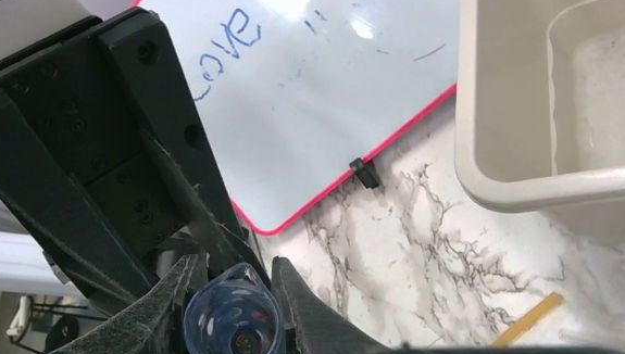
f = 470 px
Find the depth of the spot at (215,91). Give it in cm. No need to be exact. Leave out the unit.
51
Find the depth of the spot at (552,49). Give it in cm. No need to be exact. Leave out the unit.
38
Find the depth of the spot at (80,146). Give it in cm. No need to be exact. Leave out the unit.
16
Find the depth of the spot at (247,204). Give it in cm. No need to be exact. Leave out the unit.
54
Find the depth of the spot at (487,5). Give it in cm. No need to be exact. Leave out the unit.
31
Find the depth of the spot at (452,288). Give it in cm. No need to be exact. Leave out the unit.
40
